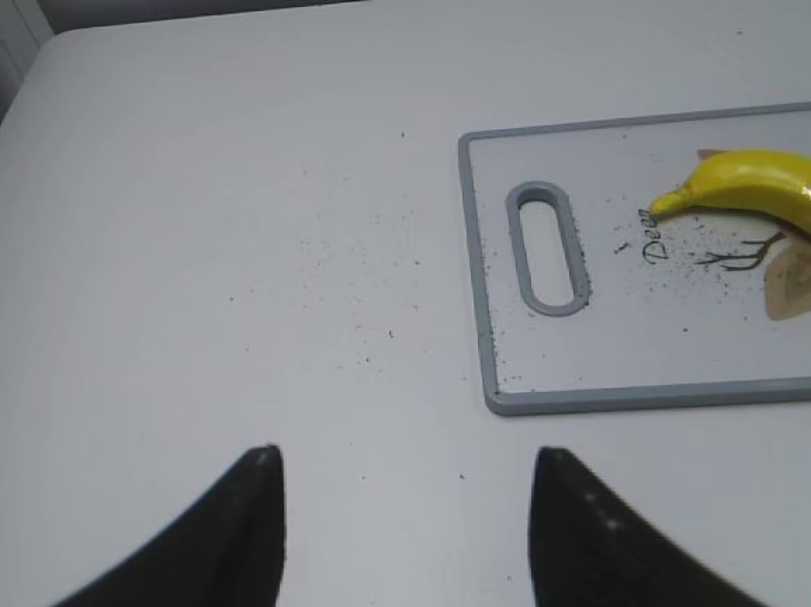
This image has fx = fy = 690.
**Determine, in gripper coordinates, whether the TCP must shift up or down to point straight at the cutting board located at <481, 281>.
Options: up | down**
down

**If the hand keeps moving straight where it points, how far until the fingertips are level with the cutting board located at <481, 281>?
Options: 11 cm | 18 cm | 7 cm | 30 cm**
30 cm

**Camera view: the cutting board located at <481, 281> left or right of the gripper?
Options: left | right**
right

